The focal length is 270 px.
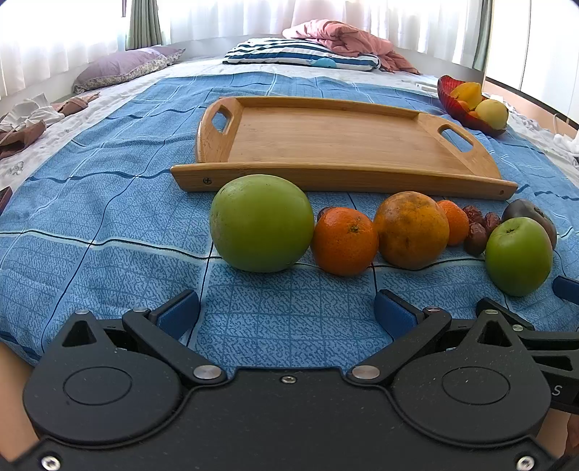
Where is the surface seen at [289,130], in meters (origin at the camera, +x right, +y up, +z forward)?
(0.001, 0.126, 0.334)

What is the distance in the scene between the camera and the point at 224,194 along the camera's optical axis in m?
0.144

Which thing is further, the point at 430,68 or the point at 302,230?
the point at 430,68

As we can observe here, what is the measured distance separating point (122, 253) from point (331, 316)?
0.144m

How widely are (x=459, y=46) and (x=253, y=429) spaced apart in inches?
85.01

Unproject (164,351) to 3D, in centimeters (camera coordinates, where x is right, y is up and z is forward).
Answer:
(-3.5, -3.5, 6.5)

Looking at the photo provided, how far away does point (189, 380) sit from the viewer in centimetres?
5.6

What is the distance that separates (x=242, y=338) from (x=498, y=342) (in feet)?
0.380

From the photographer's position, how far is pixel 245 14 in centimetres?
127.1

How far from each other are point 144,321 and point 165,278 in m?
0.078

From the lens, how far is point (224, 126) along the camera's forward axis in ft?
1.123

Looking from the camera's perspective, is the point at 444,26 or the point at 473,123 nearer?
the point at 473,123

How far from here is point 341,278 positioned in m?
0.161

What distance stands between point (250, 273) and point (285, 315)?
0.035 metres

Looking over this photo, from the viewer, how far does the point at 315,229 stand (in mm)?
160

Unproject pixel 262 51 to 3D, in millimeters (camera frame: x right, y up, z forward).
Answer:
(-114, 780, 1014)

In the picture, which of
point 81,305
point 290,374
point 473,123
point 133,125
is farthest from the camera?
point 473,123

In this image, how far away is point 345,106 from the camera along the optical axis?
416 millimetres

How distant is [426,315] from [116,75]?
1350 mm

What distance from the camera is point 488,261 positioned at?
15.8cm

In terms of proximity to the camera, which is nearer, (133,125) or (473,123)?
(133,125)

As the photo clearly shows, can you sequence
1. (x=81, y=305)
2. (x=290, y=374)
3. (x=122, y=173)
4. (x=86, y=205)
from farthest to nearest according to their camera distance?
(x=122, y=173) → (x=86, y=205) → (x=81, y=305) → (x=290, y=374)

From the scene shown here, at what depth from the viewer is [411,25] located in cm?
126.0
